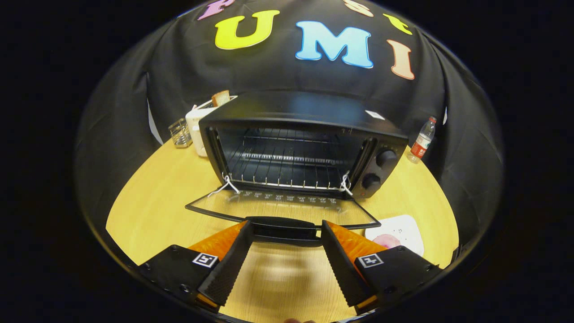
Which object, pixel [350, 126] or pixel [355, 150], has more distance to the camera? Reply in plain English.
Of pixel [350, 126] and pixel [355, 150], the more distant from the viewpoint is pixel [355, 150].
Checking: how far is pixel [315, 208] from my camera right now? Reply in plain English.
Relative to the camera, pixel [315, 208] sits at a depth of 29.3 cm.
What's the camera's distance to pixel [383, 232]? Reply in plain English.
Pixel [383, 232] is at a depth of 22.2 cm.
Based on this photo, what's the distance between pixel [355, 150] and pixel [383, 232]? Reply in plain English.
A string stretched from pixel [355, 150] to pixel [383, 232] would measure 20.8 cm.
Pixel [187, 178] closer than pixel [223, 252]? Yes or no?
No.
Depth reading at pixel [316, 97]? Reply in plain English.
In this image, the depth of pixel [316, 97] is roughly 30.3 cm.
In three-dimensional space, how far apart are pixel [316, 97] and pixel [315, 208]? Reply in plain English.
The direct distance between pixel [316, 97] and pixel [315, 208] works out to 29.1 cm.
